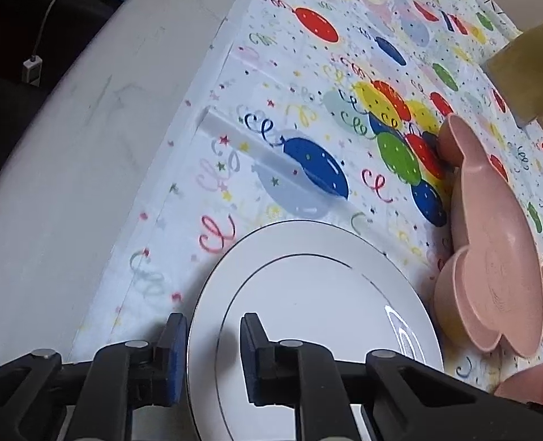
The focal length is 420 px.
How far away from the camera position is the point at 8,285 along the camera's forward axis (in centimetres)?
13.3

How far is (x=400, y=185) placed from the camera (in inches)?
12.28

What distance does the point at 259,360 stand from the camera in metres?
0.109

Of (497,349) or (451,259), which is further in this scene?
(497,349)

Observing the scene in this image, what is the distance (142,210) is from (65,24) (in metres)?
0.631

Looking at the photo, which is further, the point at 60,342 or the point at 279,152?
the point at 279,152

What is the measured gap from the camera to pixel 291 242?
0.200 meters

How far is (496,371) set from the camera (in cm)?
29.8

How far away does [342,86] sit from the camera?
32.6 cm

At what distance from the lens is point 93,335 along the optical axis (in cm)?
14.5

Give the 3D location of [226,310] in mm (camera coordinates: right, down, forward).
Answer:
(-18, 36, 168)

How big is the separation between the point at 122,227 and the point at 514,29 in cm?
98.1

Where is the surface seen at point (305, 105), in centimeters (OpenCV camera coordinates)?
(2.4, -7.8, 28.2)

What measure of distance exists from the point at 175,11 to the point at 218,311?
20.1 centimetres

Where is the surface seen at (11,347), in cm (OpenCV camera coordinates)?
(-9.1, 4.6, 12.5)

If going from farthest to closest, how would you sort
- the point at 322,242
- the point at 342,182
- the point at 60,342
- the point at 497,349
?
the point at 497,349
the point at 342,182
the point at 322,242
the point at 60,342

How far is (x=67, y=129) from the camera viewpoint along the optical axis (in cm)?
17.4

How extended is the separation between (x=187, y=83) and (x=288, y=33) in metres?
0.132

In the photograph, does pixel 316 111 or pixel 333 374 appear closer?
pixel 333 374

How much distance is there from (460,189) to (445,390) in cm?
25.9

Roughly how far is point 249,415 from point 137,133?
138mm

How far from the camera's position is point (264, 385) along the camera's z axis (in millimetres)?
104

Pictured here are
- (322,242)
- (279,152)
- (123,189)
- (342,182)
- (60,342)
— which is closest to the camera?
(60,342)
